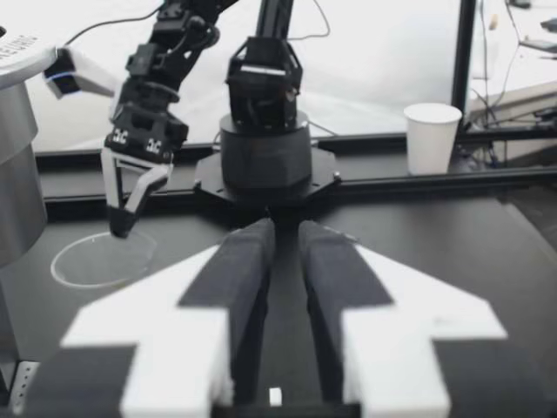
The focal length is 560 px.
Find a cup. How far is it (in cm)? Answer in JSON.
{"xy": [432, 144], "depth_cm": 73.5}
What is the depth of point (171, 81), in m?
0.541
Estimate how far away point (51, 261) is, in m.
0.608
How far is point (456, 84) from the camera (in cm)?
84.8
